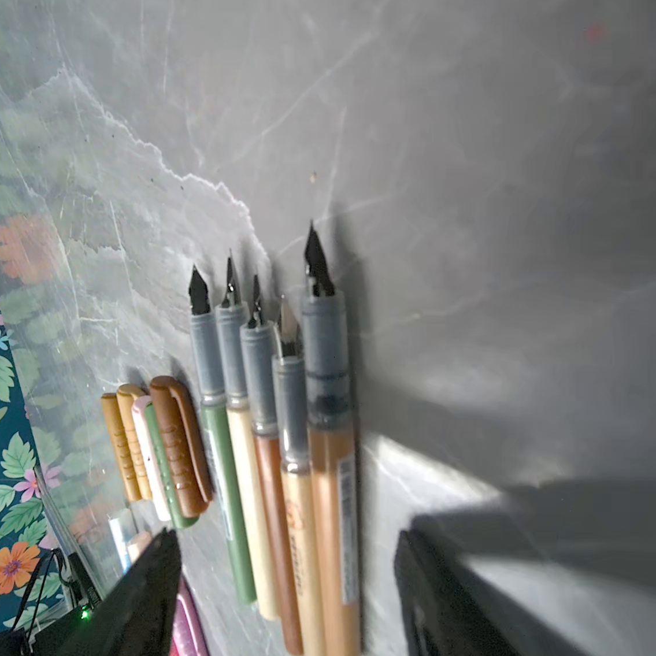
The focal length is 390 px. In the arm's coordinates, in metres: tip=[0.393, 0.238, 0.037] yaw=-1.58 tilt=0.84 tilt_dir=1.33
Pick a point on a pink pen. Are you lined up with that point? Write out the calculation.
Pink pen: at (188, 638)
Going straight down, the gripper lands at: (323, 516)
Gap right in the picture ≈ -0.103 m
Gap up in the picture ≈ -0.152 m
Picture right, in the arm's axes = (cos(yaw), sin(yaw)) = (cos(-1.58), sin(-1.58)) = (-0.009, -1.000)
Picture up, in the arm's axes = (-sin(yaw), cos(yaw)) = (1.000, -0.009)
Move = gap right × picture right + gap up × picture up = -0.103 × (-0.009, -1.000) + (-0.152) × (1.000, -0.009) = (-0.151, 0.104) m
Target = tip + move = (0.393, 0.238) + (-0.151, 0.104) = (0.242, 0.342) m
Length of the move = √((-0.151)² + 0.104²) = 0.183 m
Lined up (within 0.02 m)? 0.183 ≥ 0.02, so no
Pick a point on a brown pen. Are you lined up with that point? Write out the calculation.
Brown pen: at (181, 433)
Going straight down, the gripper lands at: (323, 516)
Gap right in the picture ≈ -0.083 m
Gap up in the picture ≈ -0.015 m (as if seen from straight overhead; perspective puts the point's pixel above the landing spot)
Picture right, in the arm's axes = (cos(yaw), sin(yaw)) = (cos(-1.58), sin(-1.58)) = (-0.009, -1.000)
Picture up, in the arm's axes = (-sin(yaw), cos(yaw)) = (1.000, -0.009)
Move = gap right × picture right + gap up × picture up = -0.083 × (-0.009, -1.000) + (-0.015) × (1.000, -0.009) = (-0.014, 0.083) m
Target = tip + move = (0.393, 0.238) + (-0.014, 0.083) = (0.379, 0.321) m
Length of the move = √((-0.014)² + 0.083²) = 0.084 m
Lined up (within 0.02 m)? 0.084 ≥ 0.02, so no
